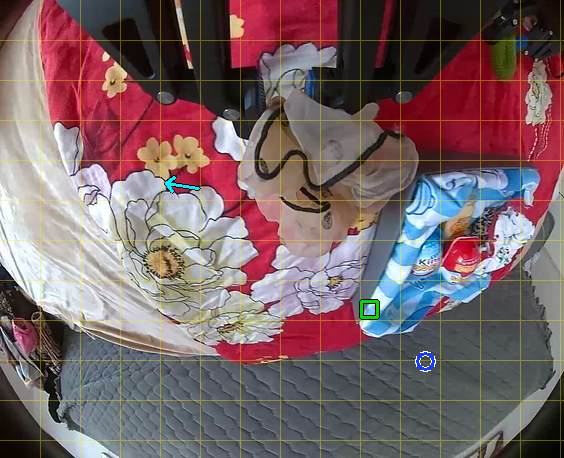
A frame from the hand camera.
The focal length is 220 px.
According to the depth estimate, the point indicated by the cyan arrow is 5 inches from the camera.
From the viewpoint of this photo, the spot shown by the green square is 8 inches away.
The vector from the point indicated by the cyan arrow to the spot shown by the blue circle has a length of 26 inches.
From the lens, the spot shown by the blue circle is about 15 inches away.
